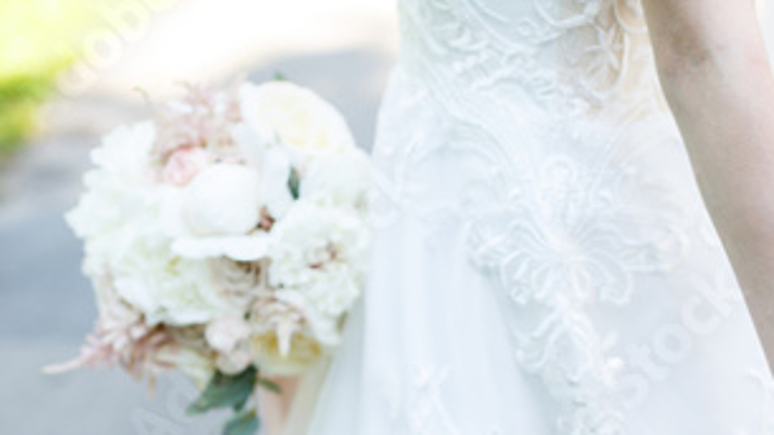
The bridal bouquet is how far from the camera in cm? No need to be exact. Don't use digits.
One hundred sixty centimetres
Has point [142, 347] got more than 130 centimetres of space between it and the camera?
Yes
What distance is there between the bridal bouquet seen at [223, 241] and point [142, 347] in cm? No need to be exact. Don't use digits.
Thirteen centimetres
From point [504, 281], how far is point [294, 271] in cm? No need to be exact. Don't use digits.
Eighteen centimetres
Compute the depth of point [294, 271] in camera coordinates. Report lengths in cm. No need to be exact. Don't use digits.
One hundred sixty centimetres
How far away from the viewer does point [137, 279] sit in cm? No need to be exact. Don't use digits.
One hundred sixty-three centimetres
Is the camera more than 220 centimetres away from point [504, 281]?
No
